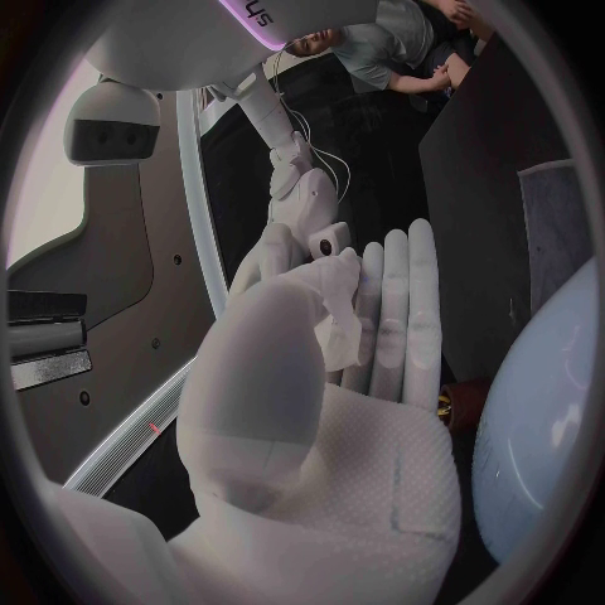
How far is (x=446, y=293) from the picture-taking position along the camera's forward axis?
43.0 centimetres

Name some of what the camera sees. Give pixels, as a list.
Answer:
- brown cup (464,406)
- balloon (545,416)
- crumpled white sheet face mask (337,296)

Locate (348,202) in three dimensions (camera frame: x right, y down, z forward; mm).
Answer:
(260, -490, 944)

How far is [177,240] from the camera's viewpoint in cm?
124.2

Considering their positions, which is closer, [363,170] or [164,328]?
[363,170]

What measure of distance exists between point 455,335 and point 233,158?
1705mm

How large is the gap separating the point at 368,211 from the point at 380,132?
386 mm

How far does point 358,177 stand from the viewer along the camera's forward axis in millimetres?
868

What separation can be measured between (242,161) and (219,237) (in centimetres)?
63.0

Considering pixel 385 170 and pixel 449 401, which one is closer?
pixel 449 401

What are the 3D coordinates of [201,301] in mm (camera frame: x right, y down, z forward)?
(-996, -15, 1461)

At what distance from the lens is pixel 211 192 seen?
1.401 metres

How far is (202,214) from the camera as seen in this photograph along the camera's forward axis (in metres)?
1.426

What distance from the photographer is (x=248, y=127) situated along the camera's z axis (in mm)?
1042

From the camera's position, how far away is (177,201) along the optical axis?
3.972 ft

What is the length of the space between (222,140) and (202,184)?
404 mm

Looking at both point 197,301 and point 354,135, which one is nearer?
point 354,135

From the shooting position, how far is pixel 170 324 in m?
1.208
